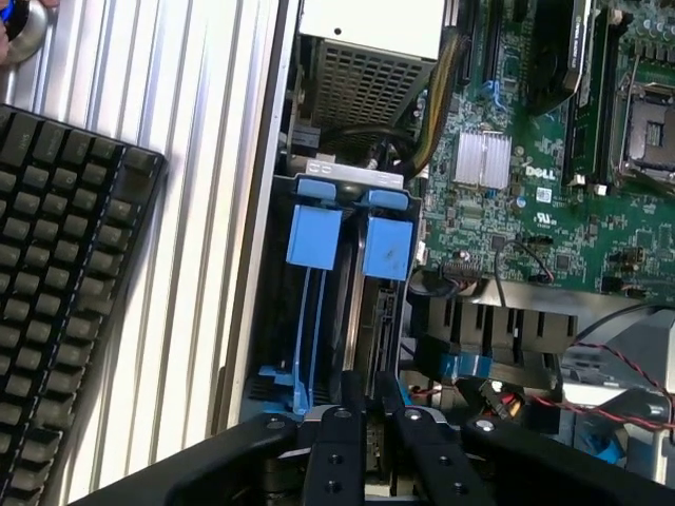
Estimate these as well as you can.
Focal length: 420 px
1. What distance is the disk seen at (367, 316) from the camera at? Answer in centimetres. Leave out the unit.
19.2
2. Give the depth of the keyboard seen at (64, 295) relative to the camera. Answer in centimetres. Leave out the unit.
29.4
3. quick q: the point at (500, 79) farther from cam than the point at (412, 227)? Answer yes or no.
yes
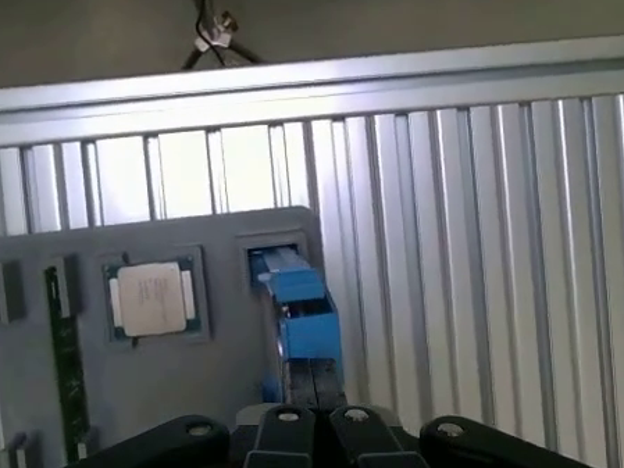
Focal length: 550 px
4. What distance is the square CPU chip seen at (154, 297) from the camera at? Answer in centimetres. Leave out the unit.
31.9
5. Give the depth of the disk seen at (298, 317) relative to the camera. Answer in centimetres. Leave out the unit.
18.8
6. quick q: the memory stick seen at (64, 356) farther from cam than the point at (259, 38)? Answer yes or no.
no
